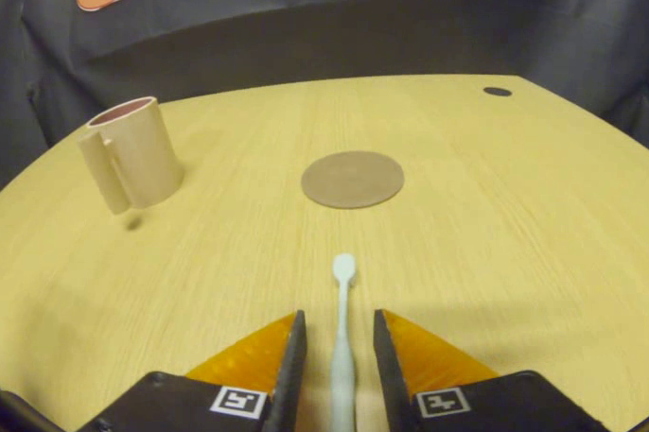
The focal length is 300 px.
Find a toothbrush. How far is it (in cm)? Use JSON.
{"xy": [343, 392], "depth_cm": 10.7}
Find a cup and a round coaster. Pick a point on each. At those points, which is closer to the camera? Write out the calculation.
Cup: at (133, 164), depth ≈ 22.4 cm
Round coaster: at (356, 178), depth ≈ 28.4 cm
Depths: 22.4 < 28.4
Answer: cup
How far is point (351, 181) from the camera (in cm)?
27.9
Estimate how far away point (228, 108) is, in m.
0.513
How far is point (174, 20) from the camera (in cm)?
49.7
